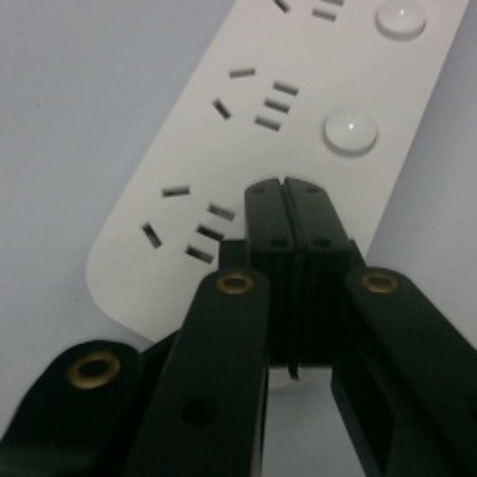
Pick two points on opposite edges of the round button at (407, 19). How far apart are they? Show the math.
Physical size ≈ 1.5 cm
Edge pixels: (376, 19), (424, 19)
Apparent size = 424 − 376 = 48 px
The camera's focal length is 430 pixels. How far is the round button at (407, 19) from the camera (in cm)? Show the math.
Distance = focal length × physical size / apparent size = 430 × 1.5 / 48 = 13.4 cm
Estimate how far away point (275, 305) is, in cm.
8.5
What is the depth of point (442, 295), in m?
0.136
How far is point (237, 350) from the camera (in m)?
0.062
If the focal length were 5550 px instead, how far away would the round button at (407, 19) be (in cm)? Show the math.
Distance = focal length × physical size / apparent size = 5550 × 1.5 / 48 = 173.4 cm
